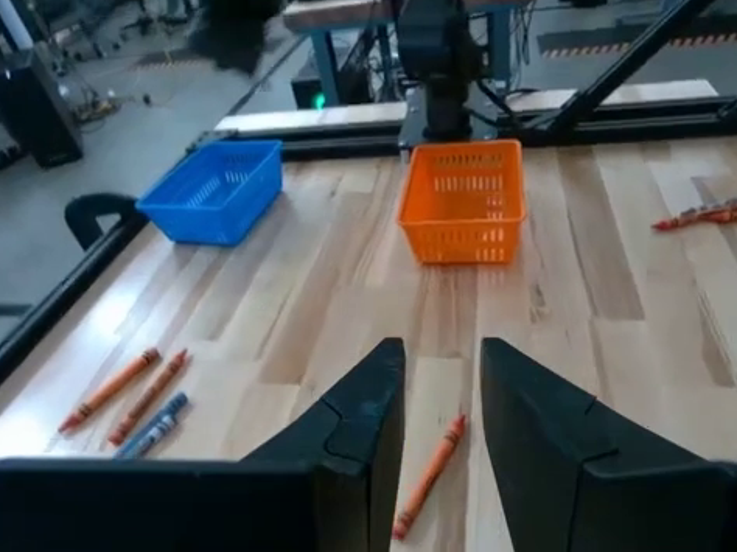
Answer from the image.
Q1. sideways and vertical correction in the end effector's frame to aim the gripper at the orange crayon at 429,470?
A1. 0.7 cm right; 16.7 cm down

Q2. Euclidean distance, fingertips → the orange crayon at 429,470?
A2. 23.1 cm

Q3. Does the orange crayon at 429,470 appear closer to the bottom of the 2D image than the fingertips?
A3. yes

